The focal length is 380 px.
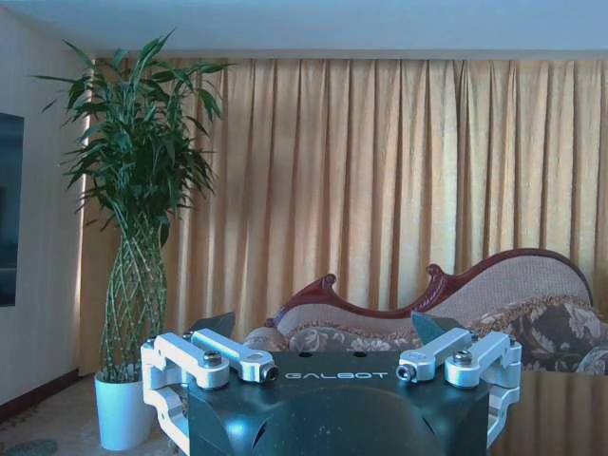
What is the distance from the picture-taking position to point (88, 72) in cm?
264.9

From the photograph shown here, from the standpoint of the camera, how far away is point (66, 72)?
244.7cm

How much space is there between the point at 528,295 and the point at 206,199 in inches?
81.04

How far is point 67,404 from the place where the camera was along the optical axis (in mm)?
2303

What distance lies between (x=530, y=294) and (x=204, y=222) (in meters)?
2.037

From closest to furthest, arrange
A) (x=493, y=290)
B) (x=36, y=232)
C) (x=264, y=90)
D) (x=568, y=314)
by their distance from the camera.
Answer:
(x=568, y=314) < (x=493, y=290) < (x=36, y=232) < (x=264, y=90)

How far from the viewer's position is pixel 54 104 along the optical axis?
2.375 meters

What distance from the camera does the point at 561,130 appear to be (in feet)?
8.213

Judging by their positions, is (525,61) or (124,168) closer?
(124,168)

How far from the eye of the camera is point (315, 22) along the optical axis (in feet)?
6.675

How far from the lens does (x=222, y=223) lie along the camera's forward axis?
264.2cm

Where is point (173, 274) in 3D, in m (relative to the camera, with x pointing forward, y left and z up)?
(2.635, 0.932, -0.289)

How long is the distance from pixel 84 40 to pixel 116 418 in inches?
88.23

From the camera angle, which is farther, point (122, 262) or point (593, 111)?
point (593, 111)

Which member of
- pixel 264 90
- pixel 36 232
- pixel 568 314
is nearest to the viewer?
pixel 568 314

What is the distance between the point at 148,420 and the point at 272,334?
790 mm

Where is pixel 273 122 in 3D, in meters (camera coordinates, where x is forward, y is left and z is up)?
(2.631, 0.228, 0.783)

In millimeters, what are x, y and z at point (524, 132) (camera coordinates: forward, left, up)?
(2533, -1497, 687)

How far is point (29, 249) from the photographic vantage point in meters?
2.250

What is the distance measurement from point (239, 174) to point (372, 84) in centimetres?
111.7

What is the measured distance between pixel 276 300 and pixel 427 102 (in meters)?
1.721

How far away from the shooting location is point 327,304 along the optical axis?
2008 millimetres

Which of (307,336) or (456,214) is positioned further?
(456,214)
